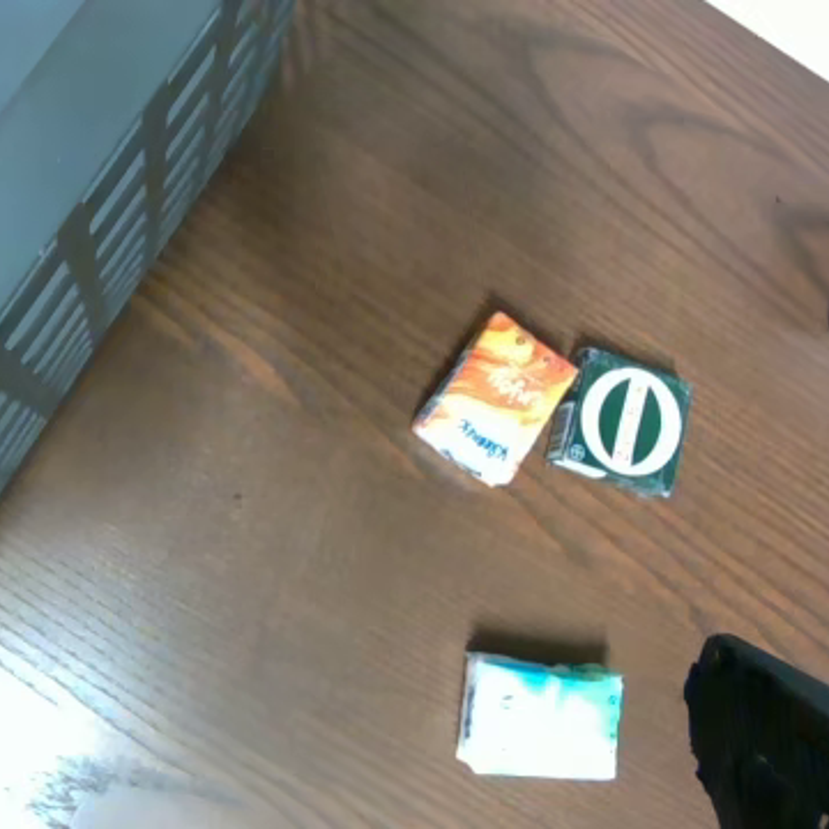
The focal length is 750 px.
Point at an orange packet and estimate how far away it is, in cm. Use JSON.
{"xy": [487, 413], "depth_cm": 36.9}
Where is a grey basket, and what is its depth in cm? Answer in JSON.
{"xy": [47, 219], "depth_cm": 17.7}
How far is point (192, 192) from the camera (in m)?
0.337
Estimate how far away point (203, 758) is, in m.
0.357
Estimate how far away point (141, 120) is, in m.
0.188
